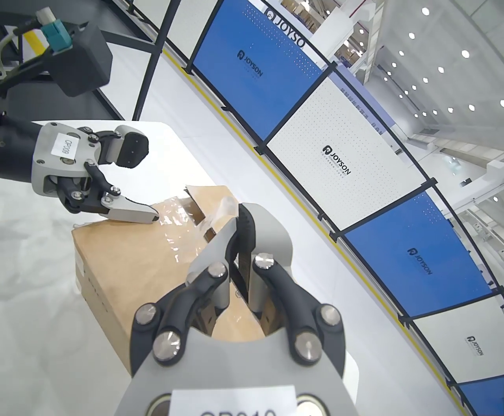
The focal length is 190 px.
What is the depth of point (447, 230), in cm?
181.4
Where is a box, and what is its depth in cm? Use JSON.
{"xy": [126, 264], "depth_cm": 20.0}
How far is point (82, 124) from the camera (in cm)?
44.4
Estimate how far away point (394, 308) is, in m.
2.383
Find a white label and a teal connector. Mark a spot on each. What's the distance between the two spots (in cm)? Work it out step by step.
White label: at (277, 400), depth ≈ 5.3 cm
Teal connector: at (55, 32), depth ≈ 10.8 cm
Difference across the image ≈ 21.5 cm
Depth difference = 10.8 − 5.3 = 5.5 cm
Straight-line distance = √(difference across the image² + depth difference²) = √(21.5² + 5.5²) = 22.2 cm
